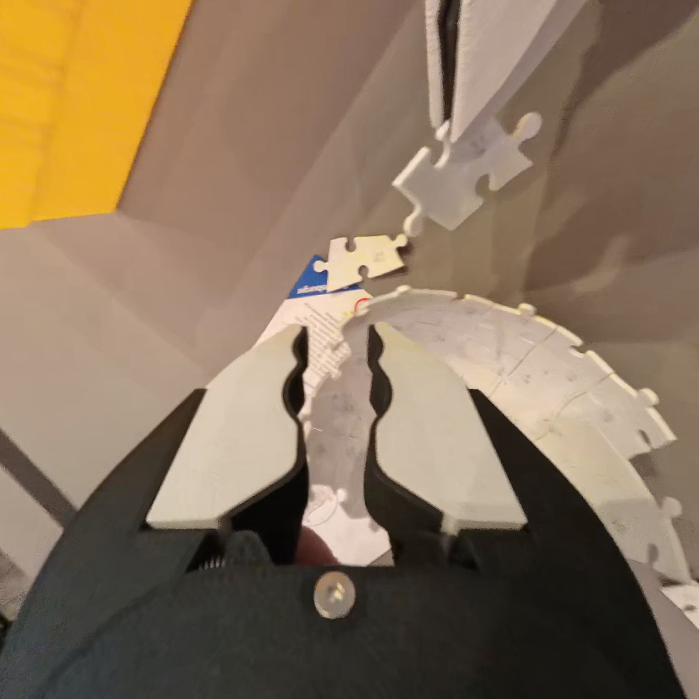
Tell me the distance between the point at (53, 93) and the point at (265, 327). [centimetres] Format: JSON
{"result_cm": 12.5}

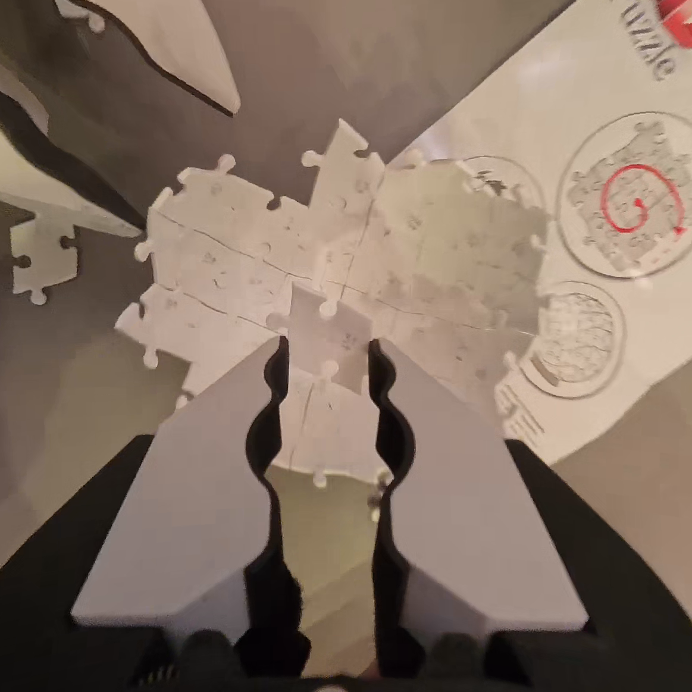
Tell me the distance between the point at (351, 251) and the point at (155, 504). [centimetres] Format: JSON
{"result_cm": 13.0}

